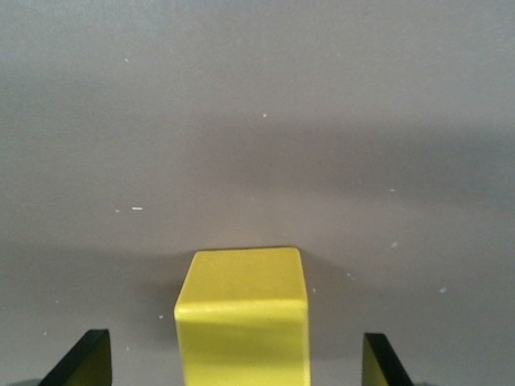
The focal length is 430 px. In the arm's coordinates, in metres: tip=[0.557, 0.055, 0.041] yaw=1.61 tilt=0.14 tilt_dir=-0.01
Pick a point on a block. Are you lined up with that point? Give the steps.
Block: at (245, 346)
Where the gripper would land: (240, 343)
Offset right in the picture ≈ 0.002 m
Offset up in the picture ≈ 0.001 m
Picture right, in the arm's axes = (cos(yaw), sin(yaw)) = (cos(1.61), sin(1.61)) = (-0.039, 0.999)
Picture up, in the arm's axes = (-sin(yaw), cos(yaw)) = (-0.999, -0.039)
Move = offset right × picture right + offset up × picture up = 0.002 × (-0.039, 0.999) + 0.001 × (-0.999, -0.039) = (-0.001, 0.002) m
Target = tip + move = (0.557, 0.055) + (-0.001, 0.002) = (0.556, 0.057) m
Length of the move = √((-0.001)² + 0.002²) = 0.002 m
Lined up (within 0.02 m)? 0.002 < 0.02, so yes
